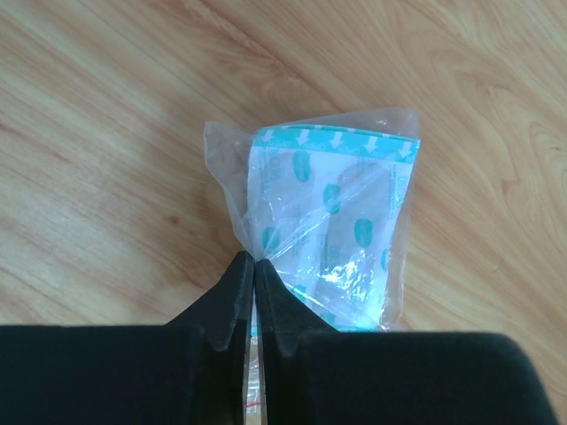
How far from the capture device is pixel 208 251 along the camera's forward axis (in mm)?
148

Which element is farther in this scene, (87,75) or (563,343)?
(563,343)

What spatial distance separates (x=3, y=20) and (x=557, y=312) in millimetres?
276

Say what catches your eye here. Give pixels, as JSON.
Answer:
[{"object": "clear packet", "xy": [332, 230]}]

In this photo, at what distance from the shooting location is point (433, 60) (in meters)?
0.156

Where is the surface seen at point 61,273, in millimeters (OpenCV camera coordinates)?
(-82, 22, 135)

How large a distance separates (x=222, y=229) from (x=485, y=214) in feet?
0.398

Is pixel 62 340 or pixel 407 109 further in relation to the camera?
pixel 407 109

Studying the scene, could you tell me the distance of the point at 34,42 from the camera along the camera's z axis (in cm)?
11.6

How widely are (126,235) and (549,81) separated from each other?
189 millimetres

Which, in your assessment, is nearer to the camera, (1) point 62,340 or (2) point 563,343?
(1) point 62,340

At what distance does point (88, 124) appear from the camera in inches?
4.95

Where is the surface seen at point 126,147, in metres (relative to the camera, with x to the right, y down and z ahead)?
(-0.056, -0.023, 0.131)

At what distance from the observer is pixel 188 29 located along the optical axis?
0.128 metres

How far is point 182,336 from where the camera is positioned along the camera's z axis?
0.109 ft

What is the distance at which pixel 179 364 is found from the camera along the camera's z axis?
0.032 metres

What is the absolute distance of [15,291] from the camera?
0.131 metres

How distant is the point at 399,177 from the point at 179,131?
0.084m
